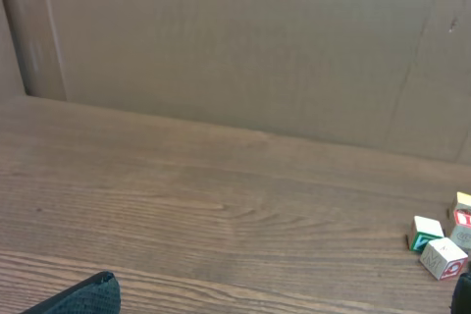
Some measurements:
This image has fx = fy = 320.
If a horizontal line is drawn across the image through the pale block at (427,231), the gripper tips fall below it.
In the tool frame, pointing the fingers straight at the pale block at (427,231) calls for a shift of 16.8 centimeters right and 14.2 centimeters down.
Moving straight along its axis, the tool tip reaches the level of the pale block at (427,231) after 22.9 centimeters.
